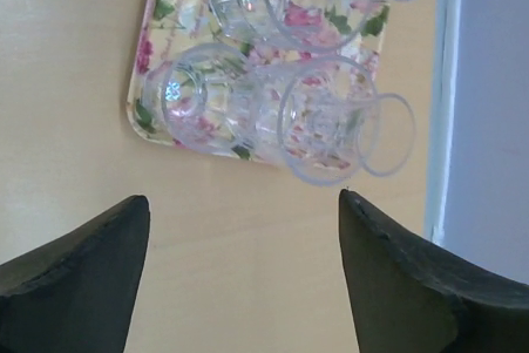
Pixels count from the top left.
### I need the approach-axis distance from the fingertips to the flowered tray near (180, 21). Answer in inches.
7.7 in

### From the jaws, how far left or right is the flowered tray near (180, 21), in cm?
left by 5.0 cm

